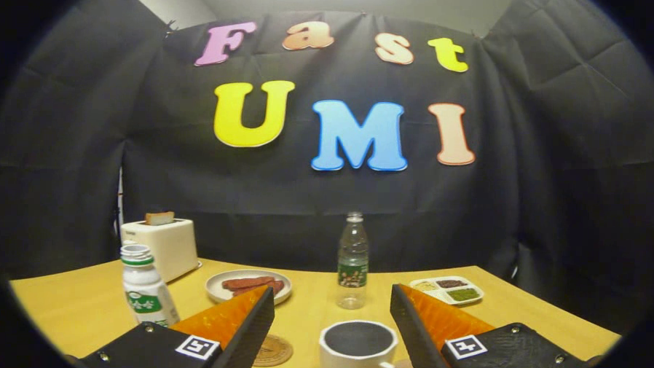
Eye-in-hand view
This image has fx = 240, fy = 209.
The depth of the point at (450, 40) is thirty-five inches.
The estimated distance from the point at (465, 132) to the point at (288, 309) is thirty-six inches.
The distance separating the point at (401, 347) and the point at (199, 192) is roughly thirty-four inches.
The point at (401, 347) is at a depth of eleven inches.
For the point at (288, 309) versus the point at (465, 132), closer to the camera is the point at (288, 309).
